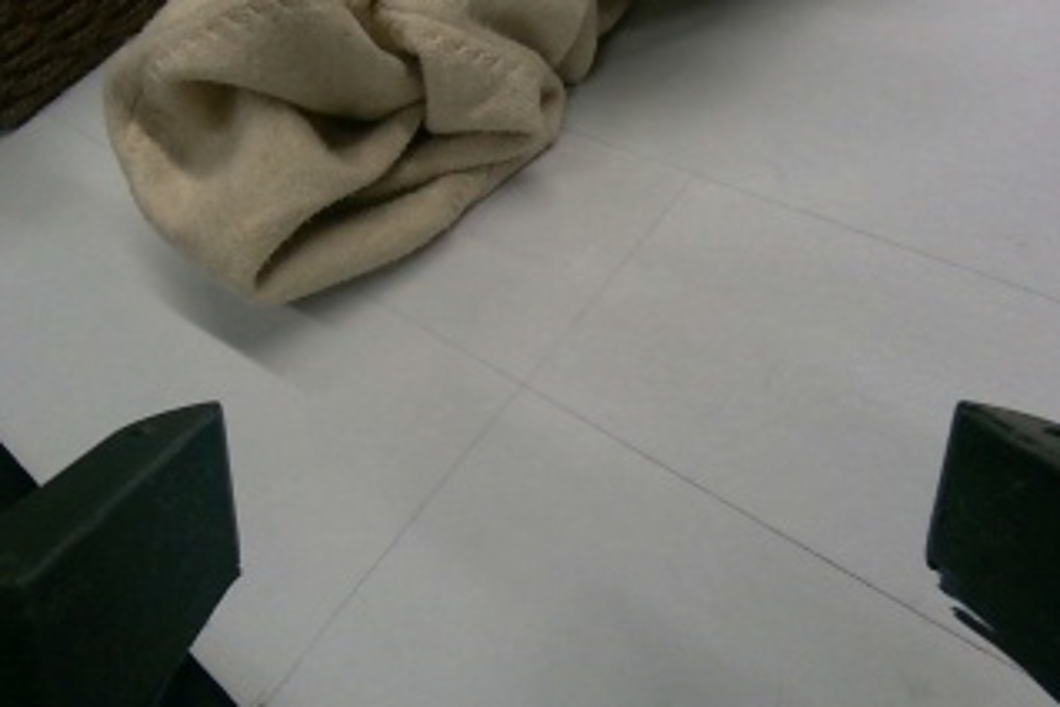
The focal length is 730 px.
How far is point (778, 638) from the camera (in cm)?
15.9
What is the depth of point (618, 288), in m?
0.22
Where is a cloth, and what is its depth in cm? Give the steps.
Position in the image: (345, 121)
Opposite edges: (111, 143), (548, 143)
Size in the image = 548 - 111 = 437 px
Physical size: about 14.0 cm
Depth = focal length * physical size / size in the image = 730 * 14.0 / 437 = 23.4 cm
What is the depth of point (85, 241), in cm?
28.2
